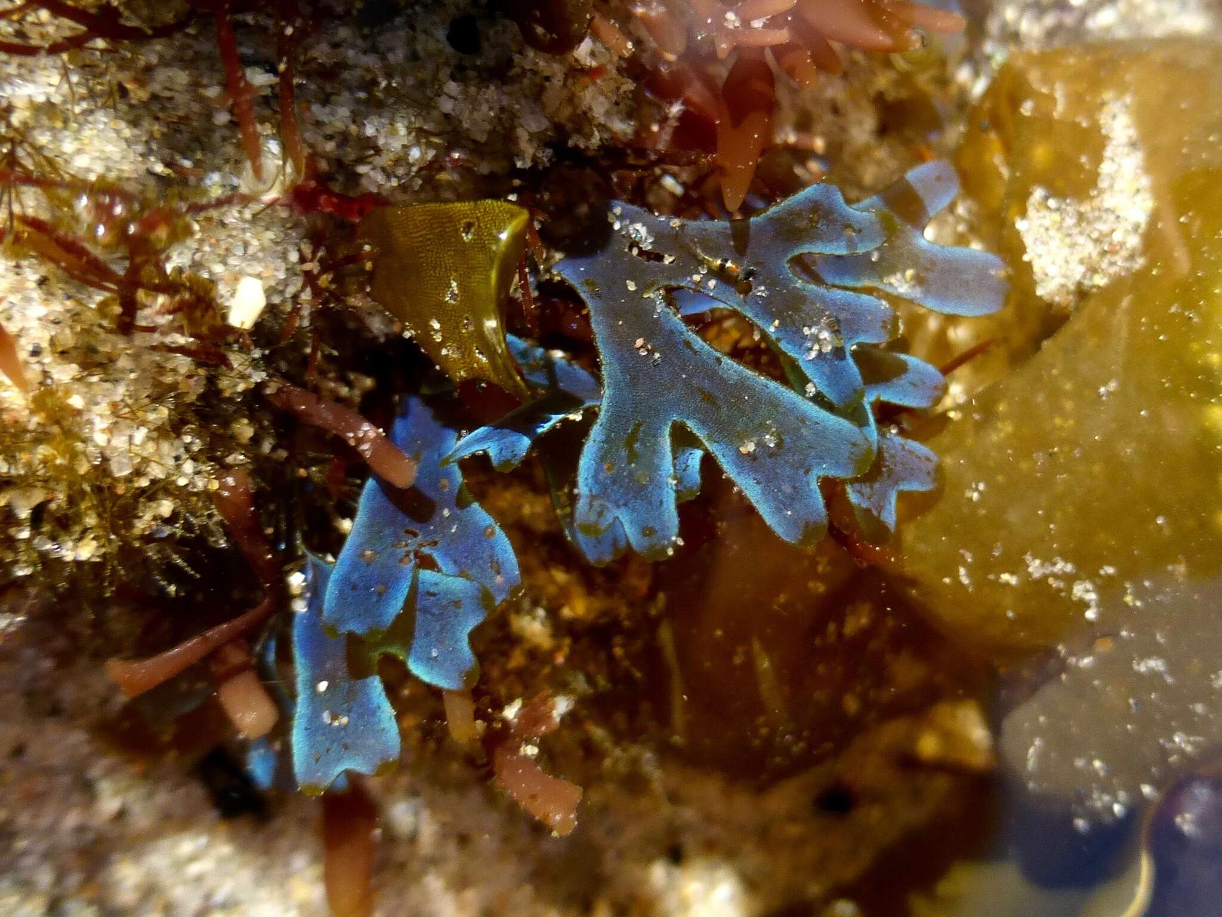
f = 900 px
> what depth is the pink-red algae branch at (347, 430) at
about 57 millimetres
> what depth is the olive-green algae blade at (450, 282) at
about 52 millimetres
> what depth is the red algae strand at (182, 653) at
about 59 millimetres
